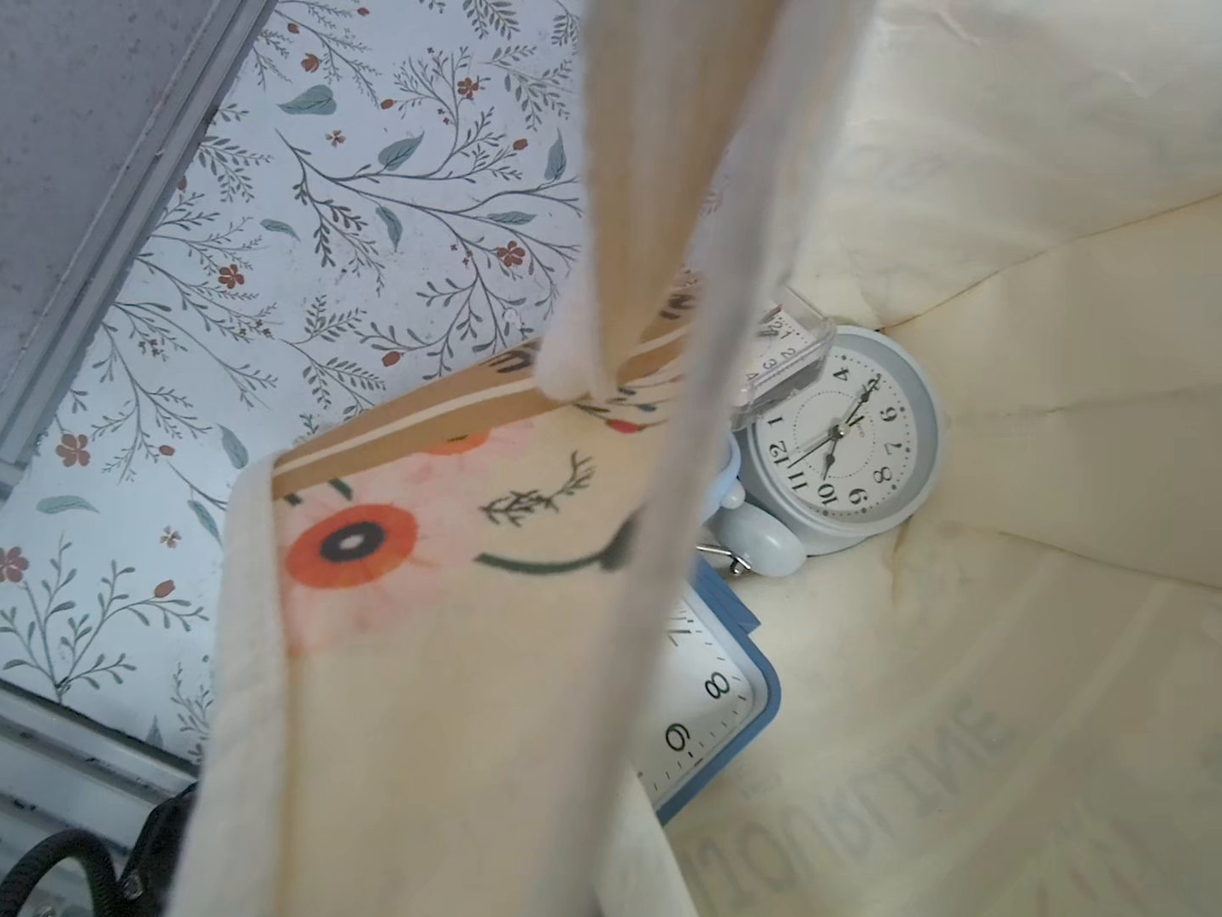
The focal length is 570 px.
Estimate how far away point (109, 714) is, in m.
0.295
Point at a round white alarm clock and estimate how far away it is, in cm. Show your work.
Location: (843, 450)
Opposite edges: (771, 408), (897, 524)
Apparent size = sqrt((897 - 771)^2 + (524 - 408)^2) = 171 px
Physical size: about 7.9 cm
Depth = focal length * physical size / apparent size = 570 * 7.9 / 171 = 26.3 cm
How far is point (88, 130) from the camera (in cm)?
34.8
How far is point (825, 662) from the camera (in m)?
0.284
